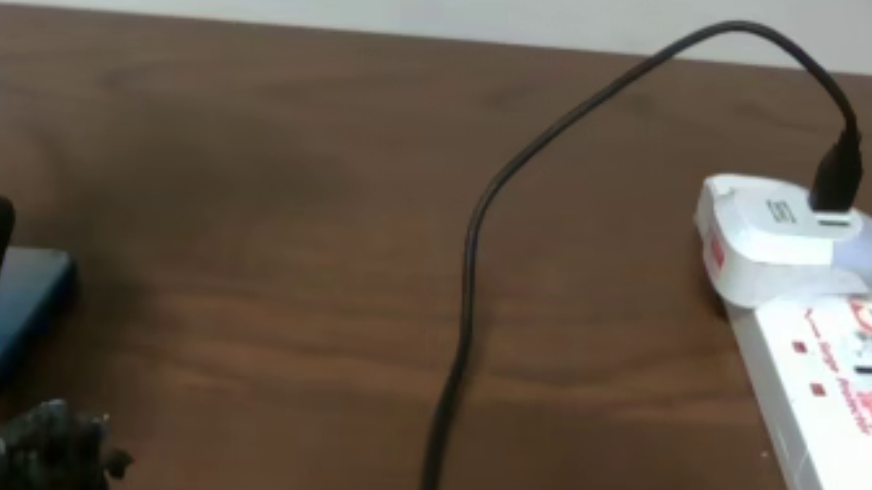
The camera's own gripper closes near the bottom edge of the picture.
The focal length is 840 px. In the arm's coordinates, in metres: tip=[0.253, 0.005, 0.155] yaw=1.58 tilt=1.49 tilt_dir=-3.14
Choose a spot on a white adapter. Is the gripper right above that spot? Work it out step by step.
White adapter: at (792, 257)
Spot straight below the gripper: below the image
Offset right in the image ≈ 0.126 m
Offset up in the image ≈ 0.218 m
Image right, in the arm's axes = (cos(yaw), sin(yaw)) = (cos(1.58), sin(1.58)) = (-0.009, 1.000)
Image up, in the arm's axes = (-sin(yaw), cos(yaw)) = (-1.000, -0.009)
Move = offset right · image right + offset up · image up = 0.126 · (-0.009, 1.000) + 0.218 · (-1.000, -0.009) = (-0.219, 0.124) m
New position = tip + move = (0.253, 0.005) + (-0.219, 0.124) = (0.034, 0.129) m
Length of the move = √((-0.219)² + 0.124²) = 0.252 m
Lined up (within 0.02 m)? 0.252 ≥ 0.02, so no
